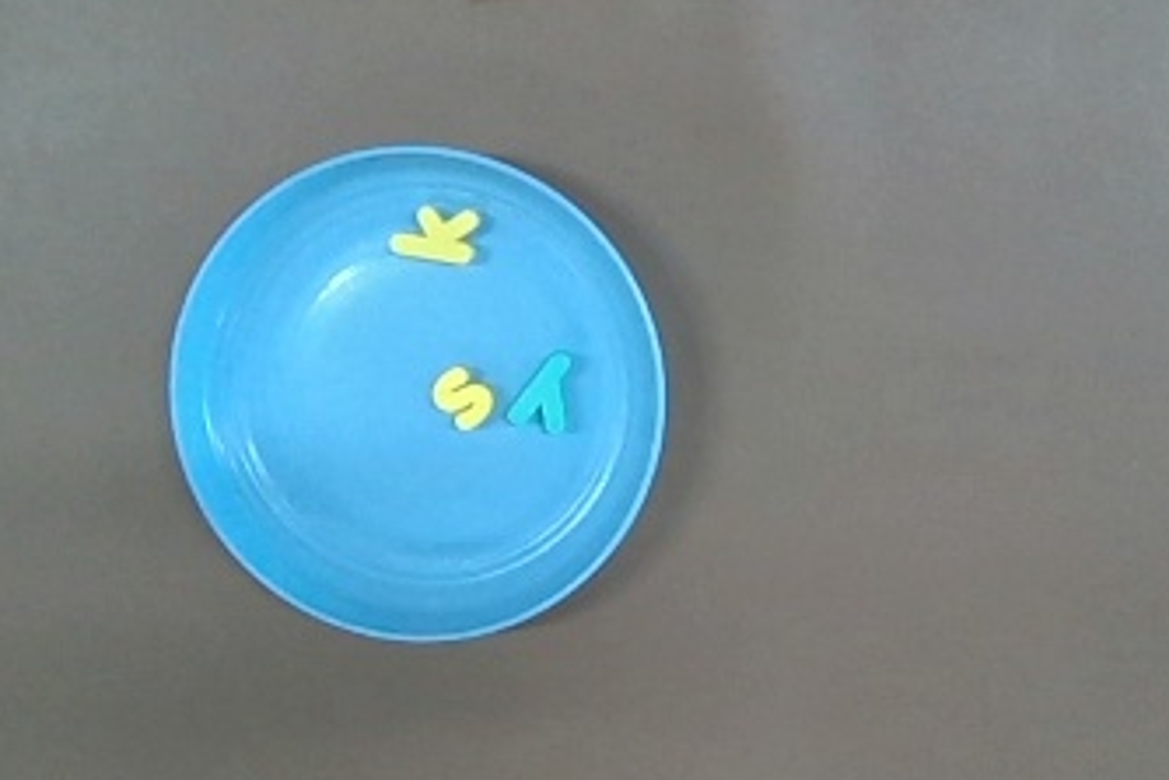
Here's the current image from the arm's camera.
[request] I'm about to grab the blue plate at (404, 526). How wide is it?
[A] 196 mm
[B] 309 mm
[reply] A
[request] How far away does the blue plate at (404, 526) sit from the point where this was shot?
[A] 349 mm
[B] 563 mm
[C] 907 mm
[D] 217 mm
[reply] B
